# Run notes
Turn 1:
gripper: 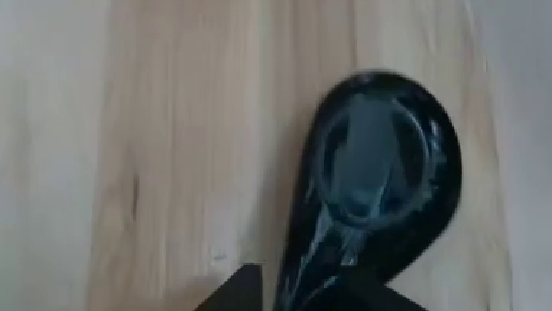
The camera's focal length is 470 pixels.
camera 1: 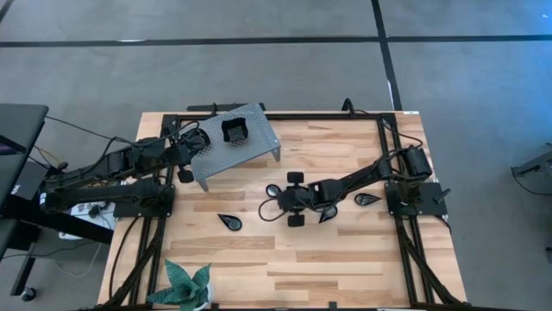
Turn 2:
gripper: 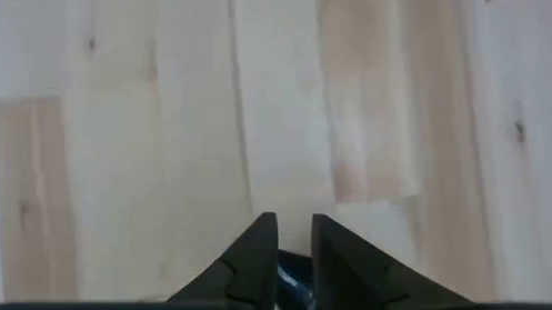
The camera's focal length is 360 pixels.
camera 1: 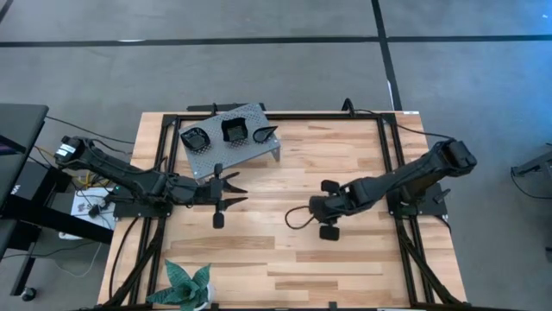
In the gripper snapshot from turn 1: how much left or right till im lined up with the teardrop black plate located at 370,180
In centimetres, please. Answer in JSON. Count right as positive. {"right_cm": 2.0}
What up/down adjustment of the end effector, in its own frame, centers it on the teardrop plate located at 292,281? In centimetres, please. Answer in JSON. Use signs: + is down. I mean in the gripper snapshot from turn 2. {"down_cm": 5.6}
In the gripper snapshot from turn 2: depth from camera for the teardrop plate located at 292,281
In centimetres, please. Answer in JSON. {"result_cm": 17.3}
